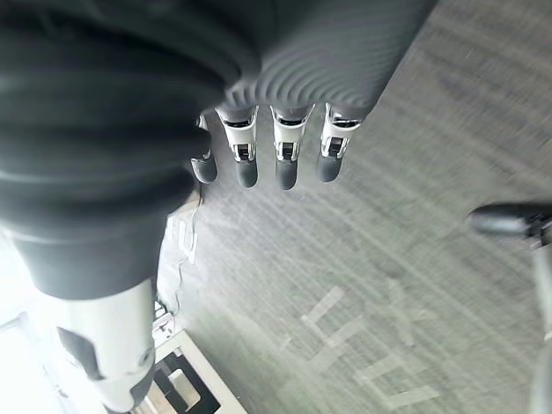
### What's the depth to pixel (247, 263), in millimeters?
~1329 millimeters.

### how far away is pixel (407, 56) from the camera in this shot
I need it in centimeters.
~60.9 centimeters.

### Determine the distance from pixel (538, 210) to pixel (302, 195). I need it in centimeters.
~56.9 centimeters.

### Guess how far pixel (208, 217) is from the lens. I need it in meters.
~1.406 meters.

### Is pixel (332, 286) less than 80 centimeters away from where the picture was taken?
No.

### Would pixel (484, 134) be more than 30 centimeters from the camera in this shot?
Yes.

